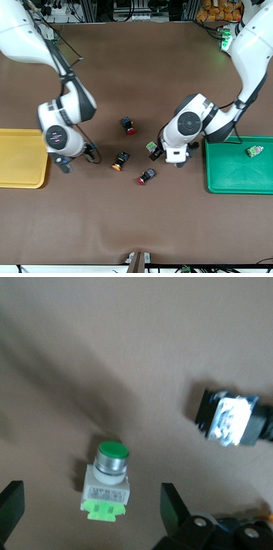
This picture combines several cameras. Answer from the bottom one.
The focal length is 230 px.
To be level with the green button at column 107, row 487, the gripper must still advance 2.0 centimeters.
Seen from the wrist camera, the green button at column 107, row 487 is offset from the fingertips by 1.0 centimeters right.
